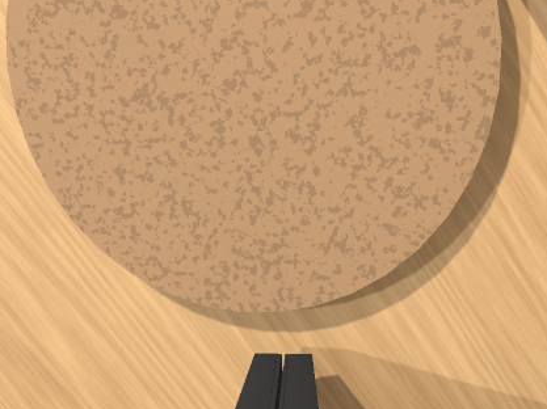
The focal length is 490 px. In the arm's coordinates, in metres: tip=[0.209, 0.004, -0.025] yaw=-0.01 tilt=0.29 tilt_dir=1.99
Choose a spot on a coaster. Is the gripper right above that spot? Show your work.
Coaster: pixel (255, 80)
Where the gripper would land: (287, 369)
Gap right in the image ≈ -0.005 m
Gap up in the image ≈ 0.063 m
Image right, in the arm's axes = (cos(yaw), sin(yaw)) = (cos(-0.01), sin(-0.01)) = (1.000, -0.010)
Image up, in the arm's axes = (-sin(yaw), cos(yaw)) = (0.010, 1.000)
Move = gap right × image right + gap up × image up = -0.005 × (1.000, -0.010) + 0.063 × (0.010, 1.000) = (-0.004, 0.063) m
Target = tip + move = (0.209, 0.004) + (-0.004, 0.063) = (0.205, 0.067) m
Distance to move = √((-0.004)² + 0.063²) = 0.063 m
Lined up (within 0.02 m)? 0.063 ≥ 0.02, so no
